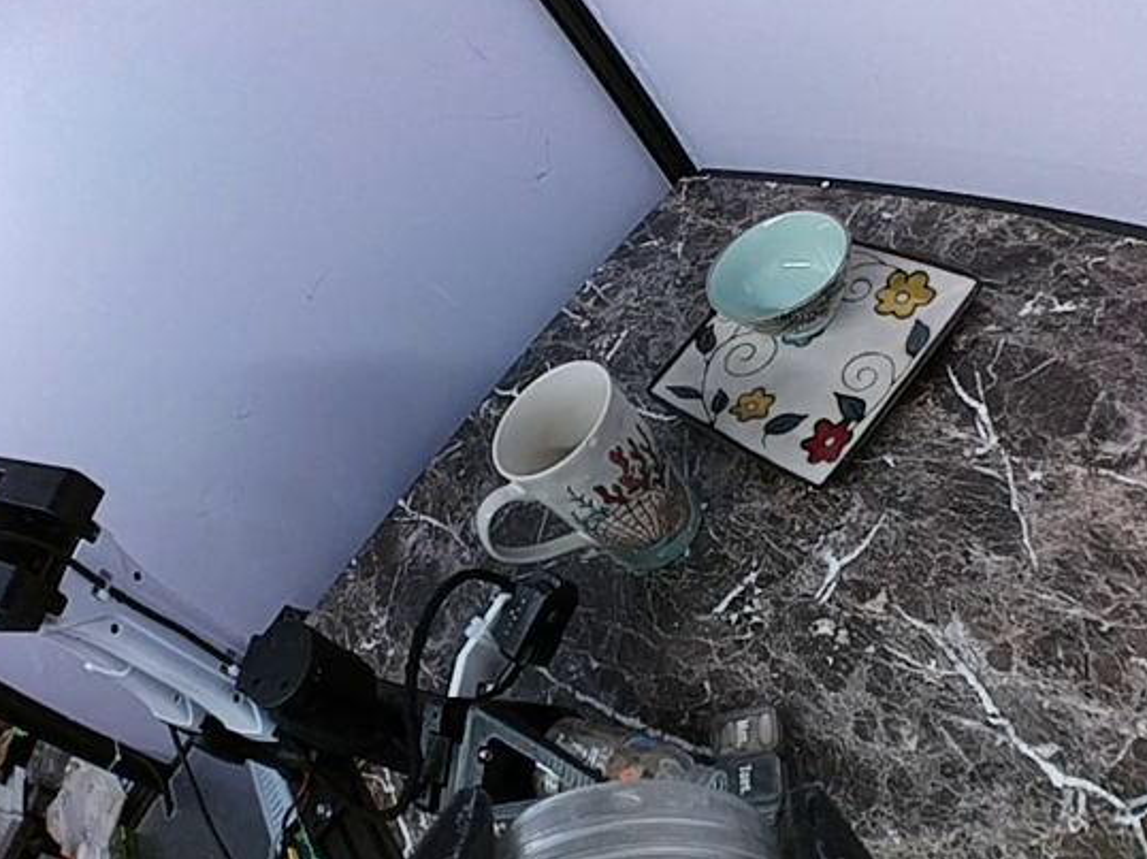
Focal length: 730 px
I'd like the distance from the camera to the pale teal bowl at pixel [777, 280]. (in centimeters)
roughly 57.0 centimeters
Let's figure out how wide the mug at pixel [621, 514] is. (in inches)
roughly 4.6 inches
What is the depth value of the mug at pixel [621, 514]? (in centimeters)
roughly 46.7 centimeters
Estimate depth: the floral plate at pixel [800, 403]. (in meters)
roughly 0.529 meters
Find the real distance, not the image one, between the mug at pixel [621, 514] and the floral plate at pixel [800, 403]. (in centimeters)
roughly 16.3 centimeters
